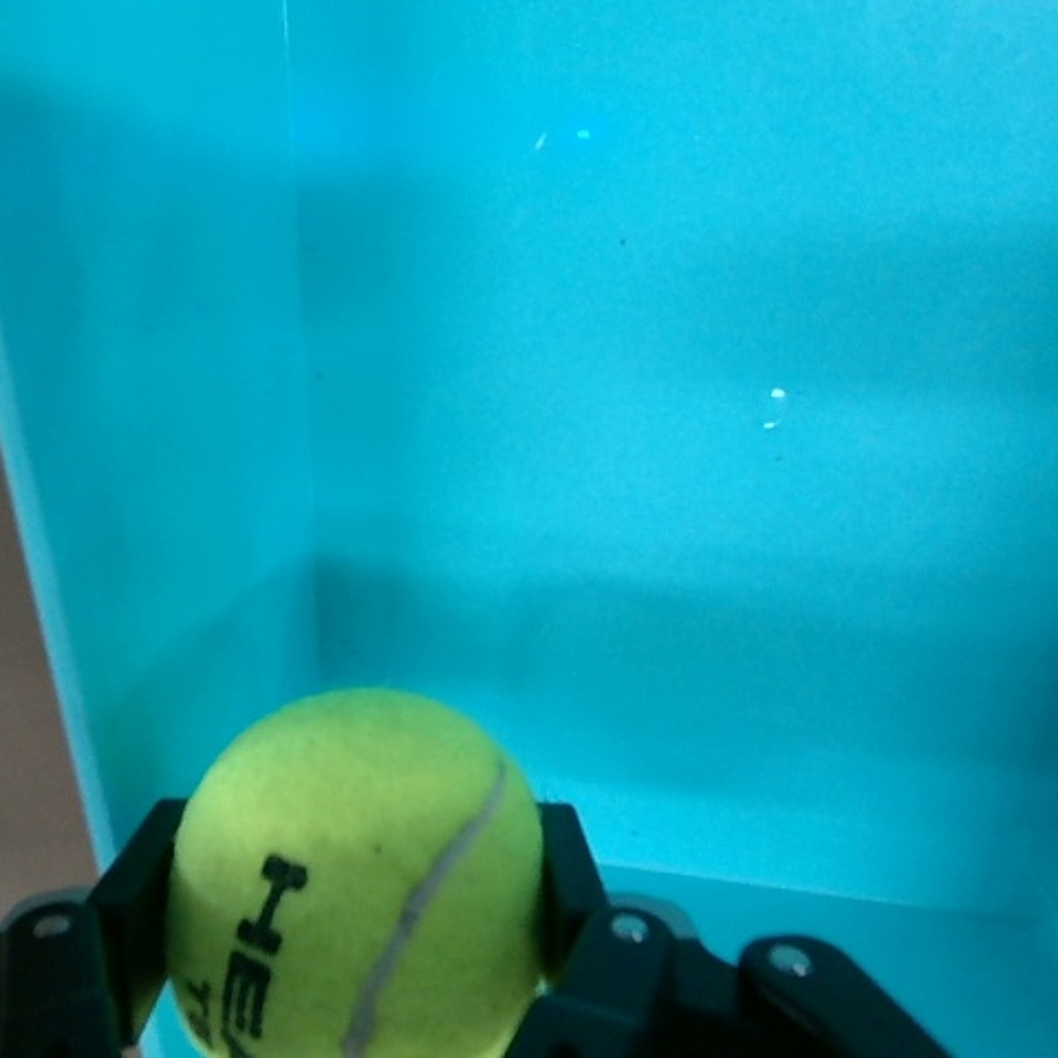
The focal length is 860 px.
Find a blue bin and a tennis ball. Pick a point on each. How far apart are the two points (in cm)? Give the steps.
Blue bin: pixel (624, 375), depth ≈ 20.4 cm
Tennis ball: pixel (360, 865), depth ≈ 12.2 cm
Difference in the image plane ≈ 10.3 cm
Depth difference = 20.4 - 12.2 = 8.2 cm
Total distance = √(difference in the image plane² + depth difference²) = √(10.3² + 8.2²) = 13.2 cm
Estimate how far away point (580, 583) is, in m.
0.23
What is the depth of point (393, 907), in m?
0.12
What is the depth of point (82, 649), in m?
0.14
